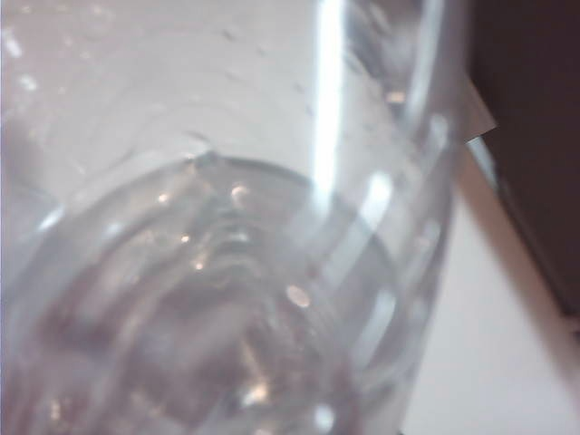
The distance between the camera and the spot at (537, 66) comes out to 18.2 in.
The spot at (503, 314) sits 17.6 in from the camera.
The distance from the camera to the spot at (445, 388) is 13.0 in.
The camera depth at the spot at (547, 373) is 18.7 in.
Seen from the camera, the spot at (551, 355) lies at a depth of 19.7 in.
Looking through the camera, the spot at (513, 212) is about 22.7 in away.
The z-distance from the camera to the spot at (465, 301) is 15.8 in.
